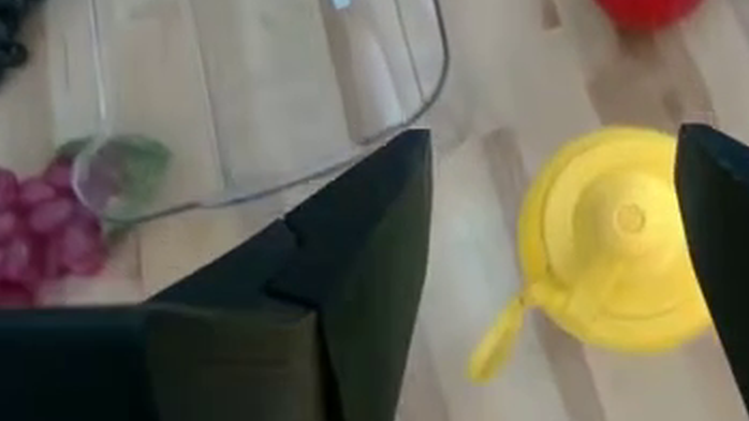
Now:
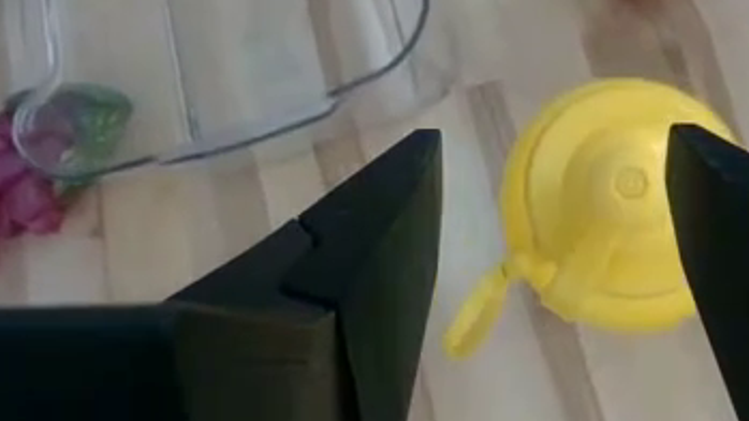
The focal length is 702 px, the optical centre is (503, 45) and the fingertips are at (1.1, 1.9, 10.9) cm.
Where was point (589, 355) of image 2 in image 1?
[596, 375]
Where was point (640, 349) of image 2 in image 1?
[645, 369]
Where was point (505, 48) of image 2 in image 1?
[515, 96]
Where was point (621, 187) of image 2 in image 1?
[622, 223]
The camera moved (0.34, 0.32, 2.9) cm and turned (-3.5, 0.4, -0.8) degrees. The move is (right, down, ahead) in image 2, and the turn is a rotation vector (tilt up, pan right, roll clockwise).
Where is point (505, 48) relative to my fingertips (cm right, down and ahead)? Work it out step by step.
Match in image 1: (515, 96)
Lens distortion: small
Corrected for the turn = (515, 96) rotated by (3.5, -0.4, 0.8) degrees = (510, 53)
Shift in x = 510 - 505 = 5 px, too small to triangulate
Depth ~ 35.4 cm
Right of the camera = (x - centre x) * depth / focal length = (505 - 503) * 35.4 / 702 = 0.1 cm
Down from the camera = (y - centre y) * depth / focal length = (48 - 45) * 35.4 / 702 = 0.2 cm
From the fingertips = (right, down, depth) - fingertips = (0.1, 0.2, 35.4) - (1.1, 1.9, 10.9) = (-1.0, -1.7, 24.5) cm
Would closing now pinch that exact spot? no
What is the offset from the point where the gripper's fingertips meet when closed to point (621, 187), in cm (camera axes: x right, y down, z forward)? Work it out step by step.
Match in image 1: (622, 223)
Lens distortion: small
Corrected for the turn = (622, 223) rotated by (3.5, -0.4, 0.8) degrees = (613, 179)
Shift in x = 613 - 621 = -8 px, too small to triangulate
Depth ~ 14.7 cm
Right of the camera = (x - centre x) * depth / focal length = (621 - 503) * 14.7 / 702 = 2.5 cm
Down from the camera = (y - centre y) * depth / focal length = (187 - 45) * 14.7 / 702 = 3.0 cm
From the fingertips = (right, down, depth) - fingertips = (2.5, 3.0, 14.7) - (1.1, 1.9, 10.9) = (1.4, 1.1, 3.8) cm
Would closing now pinch that exact spot? no
